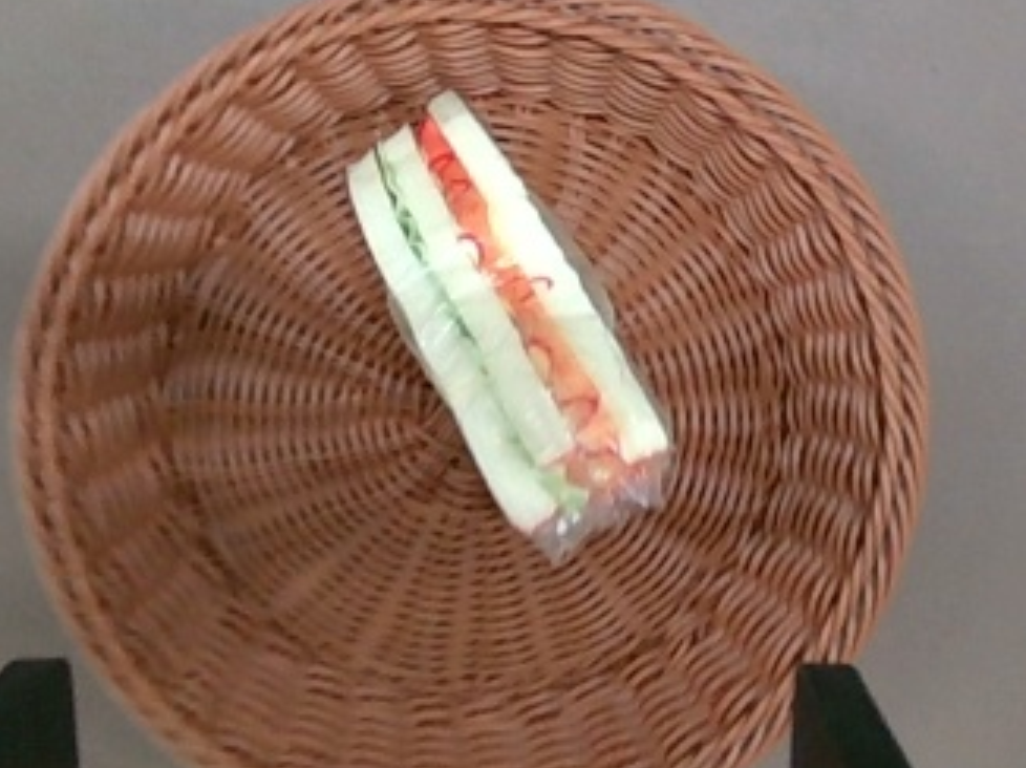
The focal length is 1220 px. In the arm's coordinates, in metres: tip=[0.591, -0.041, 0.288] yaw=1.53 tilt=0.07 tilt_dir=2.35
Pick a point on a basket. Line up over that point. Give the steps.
Basket: at (278, 555)
Spot straight below the gripper: (456, 411)
Offset right in the picture: about -0.066 m
Offset up in the picture: about -0.074 m
Picture right, in the arm's axes = (cos(yaw), sin(yaw)) = (cos(1.53), sin(1.53)) = (0.041, 0.999)
Picture up, in the arm's axes = (-sin(yaw), cos(yaw)) = (-0.999, 0.041)
Move = offset right * picture right + offset up * picture up = -0.066 * (0.041, 0.999) + (-0.074) * (-0.999, 0.041) = (0.071, -0.069) m
Target = tip + move = (0.591, -0.041) + (0.071, -0.069) = (0.662, -0.110) m
Length of the move = sqrt(0.071^2 + (-0.069)^2) = 0.099 m
Lined up before moving (within 0.02 m)? 0.099 >= 0.02, so no
